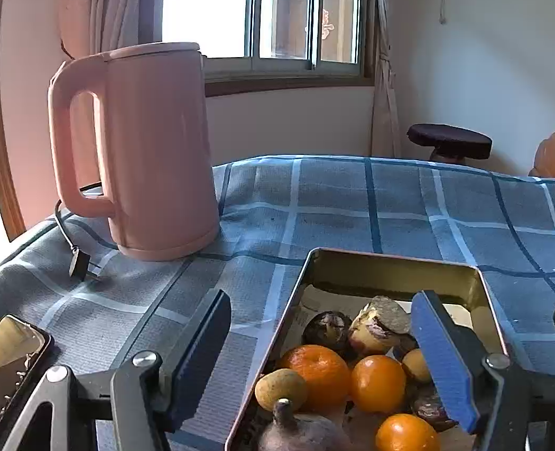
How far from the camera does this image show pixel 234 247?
36.8 cm

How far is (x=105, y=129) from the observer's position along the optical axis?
287 mm

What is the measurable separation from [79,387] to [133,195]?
0.274 meters

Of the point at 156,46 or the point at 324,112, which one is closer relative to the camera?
the point at 156,46

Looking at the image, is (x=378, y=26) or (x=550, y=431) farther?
(x=378, y=26)

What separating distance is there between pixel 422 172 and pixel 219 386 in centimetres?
39.8

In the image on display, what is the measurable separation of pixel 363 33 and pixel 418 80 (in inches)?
25.18

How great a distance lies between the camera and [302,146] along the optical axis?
5.955 ft

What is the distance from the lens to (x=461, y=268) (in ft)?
0.810

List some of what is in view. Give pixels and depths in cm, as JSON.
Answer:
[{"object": "stem", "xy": [285, 416], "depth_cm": 12.9}, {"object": "rectangular tin", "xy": [368, 262], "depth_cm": 27.5}, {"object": "pink kettle", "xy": [146, 150], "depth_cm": 30.5}]

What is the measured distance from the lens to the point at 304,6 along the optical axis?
1602mm

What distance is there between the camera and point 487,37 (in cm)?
179.3

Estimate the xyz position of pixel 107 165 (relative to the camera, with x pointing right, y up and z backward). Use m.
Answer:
(-0.181, 0.060, -0.305)

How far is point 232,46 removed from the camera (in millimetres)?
1334

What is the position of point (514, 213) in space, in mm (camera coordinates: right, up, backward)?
(349, 14, -391)

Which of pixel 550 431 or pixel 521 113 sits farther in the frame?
pixel 521 113

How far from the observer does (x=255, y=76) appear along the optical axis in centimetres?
139.5

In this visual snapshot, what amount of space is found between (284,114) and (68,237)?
56.47 inches
